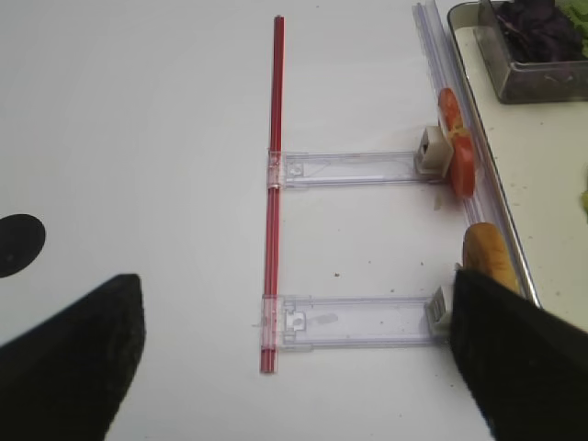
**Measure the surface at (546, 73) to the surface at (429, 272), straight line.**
approximately 20.6 centimeters

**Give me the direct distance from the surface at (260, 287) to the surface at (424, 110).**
approximately 23.2 centimeters

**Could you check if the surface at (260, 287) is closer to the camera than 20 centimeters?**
no

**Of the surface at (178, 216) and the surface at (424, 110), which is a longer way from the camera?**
the surface at (424, 110)

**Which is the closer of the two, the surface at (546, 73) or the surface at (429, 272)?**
the surface at (429, 272)

